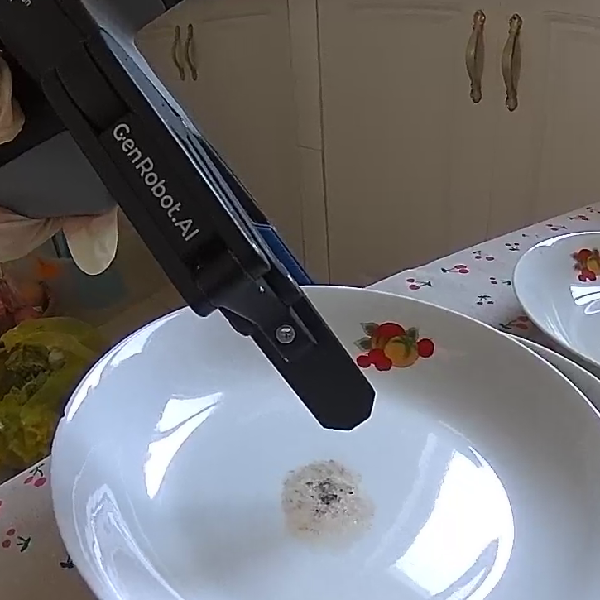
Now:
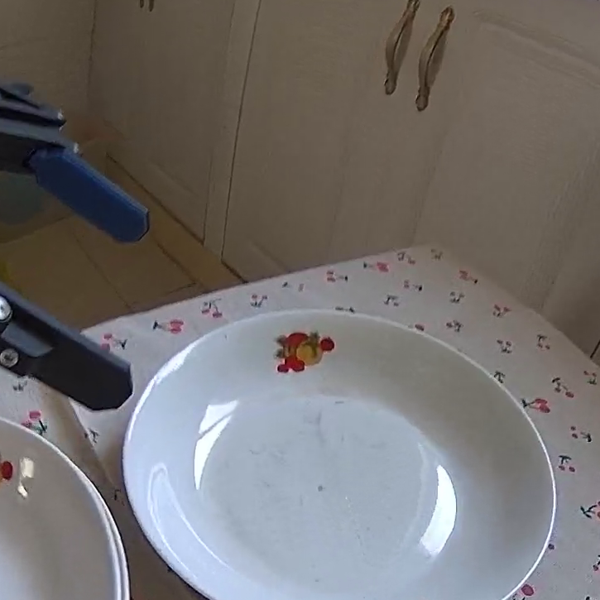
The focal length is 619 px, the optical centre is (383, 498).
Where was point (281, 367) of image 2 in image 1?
[581, 278]
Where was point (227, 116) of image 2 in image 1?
[309, 159]
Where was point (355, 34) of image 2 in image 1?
[429, 55]
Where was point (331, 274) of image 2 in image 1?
[551, 226]
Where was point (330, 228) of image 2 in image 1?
[445, 237]
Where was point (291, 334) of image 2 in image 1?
[581, 252]
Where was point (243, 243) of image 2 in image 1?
[352, 275]
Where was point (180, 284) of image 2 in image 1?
hidden
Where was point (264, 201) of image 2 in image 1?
[368, 229]
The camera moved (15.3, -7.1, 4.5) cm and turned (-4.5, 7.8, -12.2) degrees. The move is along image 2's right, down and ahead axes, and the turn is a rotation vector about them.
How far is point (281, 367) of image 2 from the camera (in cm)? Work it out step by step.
Same point in image 1: (581, 278)
Lens distortion: too large to triangulate
Depth ~ 30.4 cm
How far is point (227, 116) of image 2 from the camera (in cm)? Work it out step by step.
Same point in image 1: (309, 159)
Lens distortion: too large to triangulate
Depth ~ 94.2 cm
